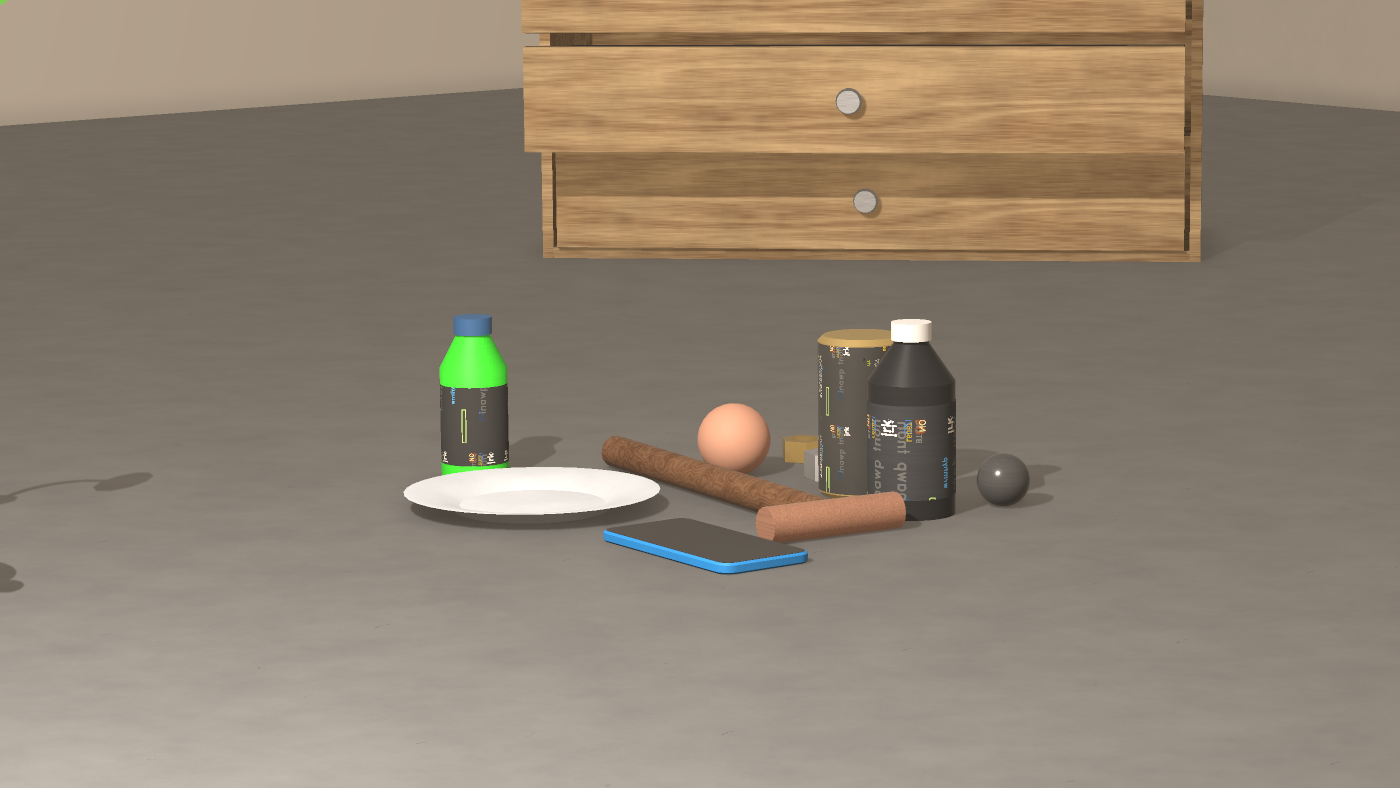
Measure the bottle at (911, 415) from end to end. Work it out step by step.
Physical span ≈ 14.7 cm
Edge pixels: (911, 319), (911, 520)
Span in pixels = 520 - 319 = 201 px
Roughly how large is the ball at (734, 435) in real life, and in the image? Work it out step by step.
Physical span ≈ 5.6 cm
Edge pixels: (700, 426), (769, 446)
Span in pixels = √((769 - 700)² + (446 - 426)²) = 72 px
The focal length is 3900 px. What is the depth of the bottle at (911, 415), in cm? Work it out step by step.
Depth = focal length · physical span / span in pixels = 3900 · 14.7 / 201 = 285.2 cm
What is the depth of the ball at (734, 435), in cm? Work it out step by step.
Depth = focal length · physical span / span in pixels = 3900 · 5.6 / 72 = 303.3 cm
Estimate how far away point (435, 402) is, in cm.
339.6
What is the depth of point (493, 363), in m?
3.000
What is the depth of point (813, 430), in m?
3.236
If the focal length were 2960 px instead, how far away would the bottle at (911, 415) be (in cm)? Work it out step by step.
Depth = focal length · physical span / span in pixels = 2960 · 14.7 / 201 = 216.5 cm
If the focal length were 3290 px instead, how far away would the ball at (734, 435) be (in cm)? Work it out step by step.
Depth = focal length · physical span / span in pixels = 3290 · 5.6 / 72 = 255.9 cm
